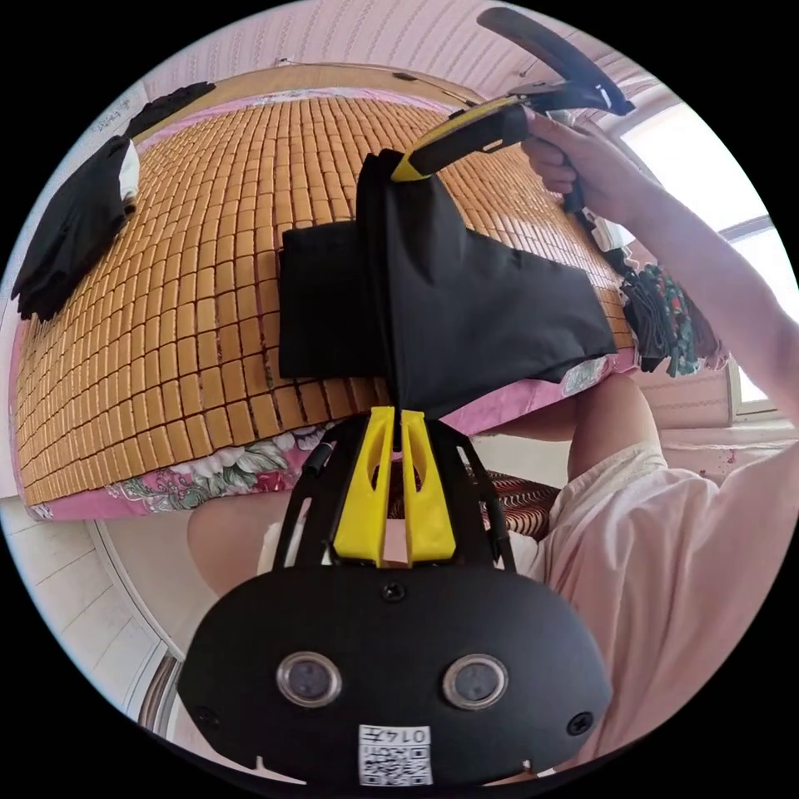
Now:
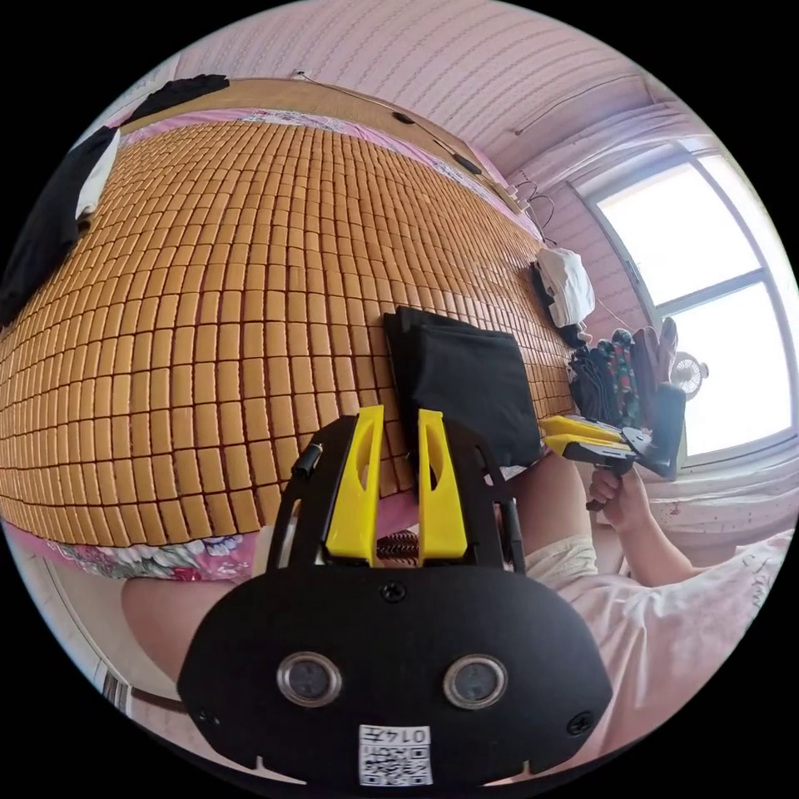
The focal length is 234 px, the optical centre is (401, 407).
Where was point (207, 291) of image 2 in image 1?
[280, 224]
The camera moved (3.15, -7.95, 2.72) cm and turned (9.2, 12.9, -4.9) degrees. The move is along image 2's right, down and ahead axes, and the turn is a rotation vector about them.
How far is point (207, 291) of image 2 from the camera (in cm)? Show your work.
In image 1: (280, 224)
Lens distortion: too large to triangulate
Depth by eye ≈ 18.2 cm
